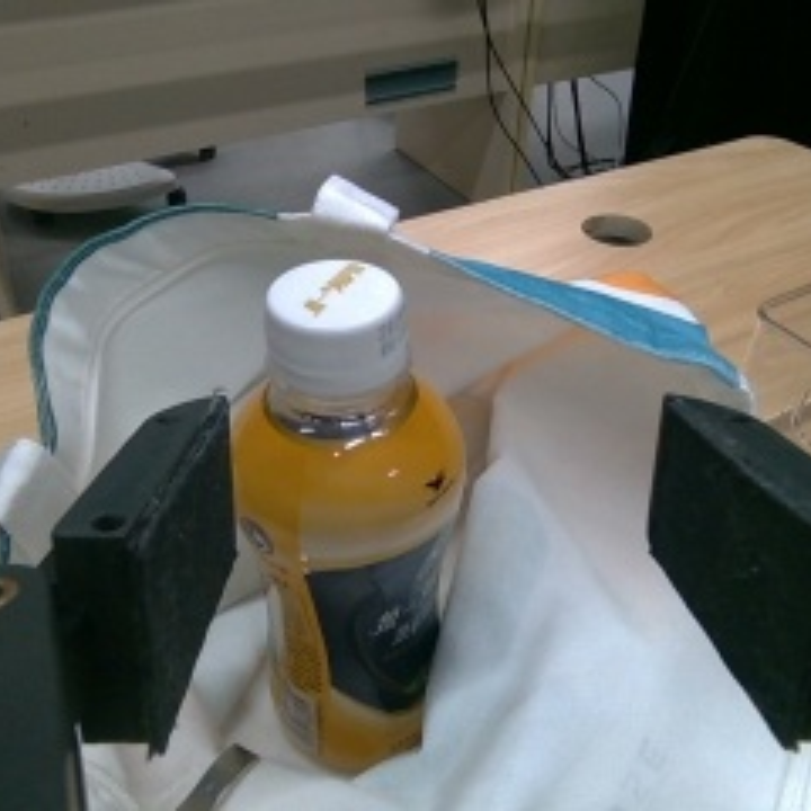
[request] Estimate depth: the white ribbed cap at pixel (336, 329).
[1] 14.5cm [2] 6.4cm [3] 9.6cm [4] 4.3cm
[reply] 1
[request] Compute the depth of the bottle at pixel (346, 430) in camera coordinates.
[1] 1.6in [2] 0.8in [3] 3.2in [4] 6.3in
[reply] 4
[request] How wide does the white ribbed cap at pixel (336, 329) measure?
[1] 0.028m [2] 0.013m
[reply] 1
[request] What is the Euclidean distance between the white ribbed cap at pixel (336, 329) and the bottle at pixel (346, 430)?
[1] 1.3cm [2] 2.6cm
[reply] 2
